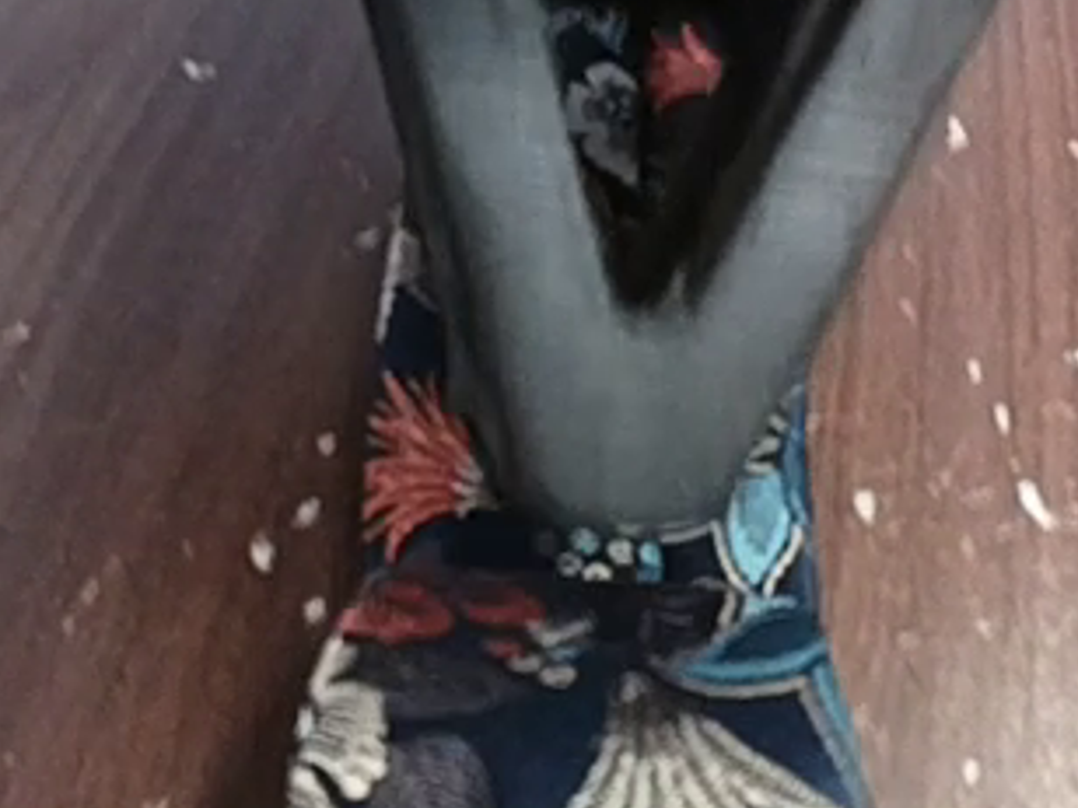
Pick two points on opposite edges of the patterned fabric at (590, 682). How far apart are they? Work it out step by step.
Actual span: about 3.4 cm
Edges: (313, 682), (834, 682)
Span in the image = 834 - 313 = 521 px
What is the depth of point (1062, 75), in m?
0.187
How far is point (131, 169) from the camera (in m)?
0.177
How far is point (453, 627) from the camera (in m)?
0.079
